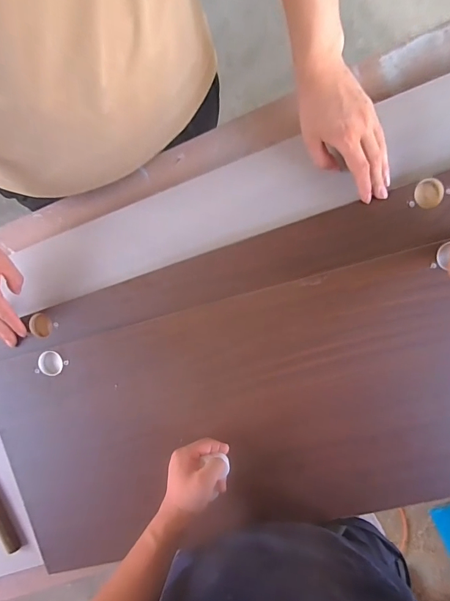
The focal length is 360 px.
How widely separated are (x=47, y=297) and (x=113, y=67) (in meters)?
0.343

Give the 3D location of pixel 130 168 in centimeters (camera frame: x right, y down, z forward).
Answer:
(-13.4, -17.7, 57.1)

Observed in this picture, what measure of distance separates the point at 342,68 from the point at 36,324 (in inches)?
21.04

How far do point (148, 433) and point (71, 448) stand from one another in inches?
5.15

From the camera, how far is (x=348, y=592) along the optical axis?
9.56 inches

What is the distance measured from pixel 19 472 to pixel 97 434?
14.3cm

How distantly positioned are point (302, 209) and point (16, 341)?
47.0 centimetres

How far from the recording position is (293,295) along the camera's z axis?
491 millimetres

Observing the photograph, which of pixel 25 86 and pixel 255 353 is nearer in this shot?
pixel 25 86

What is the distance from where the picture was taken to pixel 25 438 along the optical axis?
1.765ft

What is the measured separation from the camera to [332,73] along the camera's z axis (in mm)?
460

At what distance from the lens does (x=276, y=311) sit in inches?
19.53

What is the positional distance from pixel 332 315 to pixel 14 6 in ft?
1.374

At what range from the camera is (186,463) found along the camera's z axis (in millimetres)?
440

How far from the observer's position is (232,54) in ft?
4.452

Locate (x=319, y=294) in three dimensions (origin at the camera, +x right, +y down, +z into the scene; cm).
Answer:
(12.8, 0.0, 48.8)

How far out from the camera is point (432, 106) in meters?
0.536

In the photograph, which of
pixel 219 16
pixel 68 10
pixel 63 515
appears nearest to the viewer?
pixel 68 10

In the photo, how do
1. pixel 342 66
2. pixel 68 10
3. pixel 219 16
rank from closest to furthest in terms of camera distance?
pixel 68 10
pixel 342 66
pixel 219 16

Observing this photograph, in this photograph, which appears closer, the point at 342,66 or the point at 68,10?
the point at 68,10

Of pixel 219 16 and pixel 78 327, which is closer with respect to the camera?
pixel 78 327

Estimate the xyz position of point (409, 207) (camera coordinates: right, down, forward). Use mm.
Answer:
(247, -115, 503)

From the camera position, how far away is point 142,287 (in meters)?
0.544
